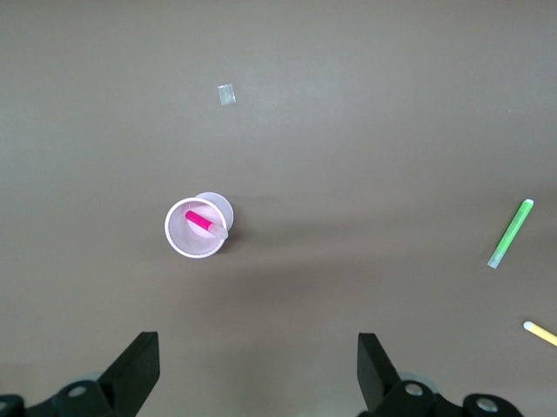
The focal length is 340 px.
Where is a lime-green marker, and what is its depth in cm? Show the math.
Location: (526, 204)
Edges: (491, 266), (530, 199)
Apparent size = sqrt((530 - 491)^2 + (266 - 199)^2) = 78 px
Actual size: about 13.0 cm
Distance = focal length * actual size / apparent size = 340 * 13.0 / 78 = 56.7 cm
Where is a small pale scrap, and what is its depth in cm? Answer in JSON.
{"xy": [227, 95], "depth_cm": 54.9}
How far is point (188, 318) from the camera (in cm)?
62.2
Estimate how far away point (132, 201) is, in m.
0.58
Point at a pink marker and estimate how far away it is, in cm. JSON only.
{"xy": [218, 230], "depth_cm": 48.3}
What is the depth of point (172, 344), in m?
0.63
